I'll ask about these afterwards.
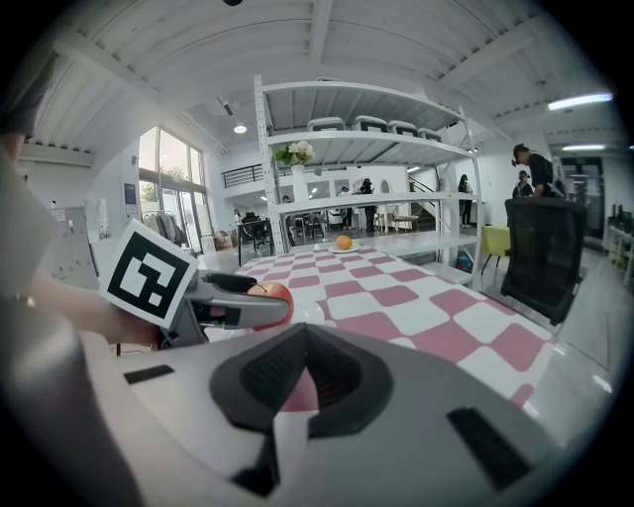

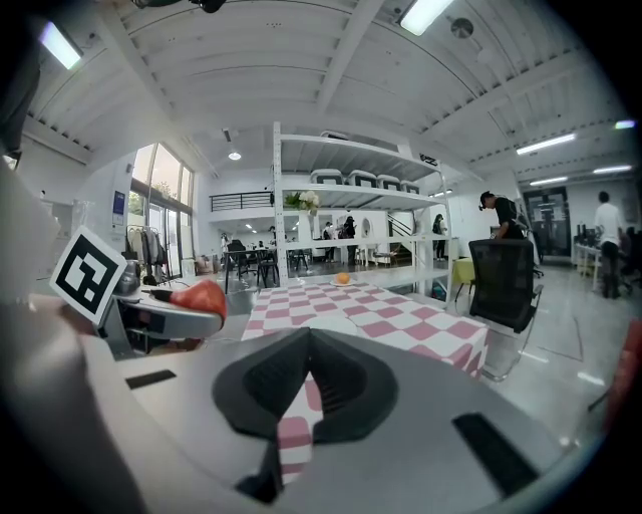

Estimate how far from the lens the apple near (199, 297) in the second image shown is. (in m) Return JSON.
{"answer_m": 0.15}

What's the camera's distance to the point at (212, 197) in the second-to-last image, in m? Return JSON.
{"answer_m": 5.24}

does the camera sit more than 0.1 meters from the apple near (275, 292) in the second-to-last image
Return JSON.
{"answer": true}

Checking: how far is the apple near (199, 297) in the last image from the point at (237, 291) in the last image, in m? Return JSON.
{"answer_m": 2.71}

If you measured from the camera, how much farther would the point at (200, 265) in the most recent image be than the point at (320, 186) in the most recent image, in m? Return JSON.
{"answer_m": 3.71}

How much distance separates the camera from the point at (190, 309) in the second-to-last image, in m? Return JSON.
{"answer_m": 0.10}

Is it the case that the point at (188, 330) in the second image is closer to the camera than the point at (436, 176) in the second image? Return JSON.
{"answer": true}

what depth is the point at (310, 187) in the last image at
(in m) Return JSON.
{"answer_m": 1.02}

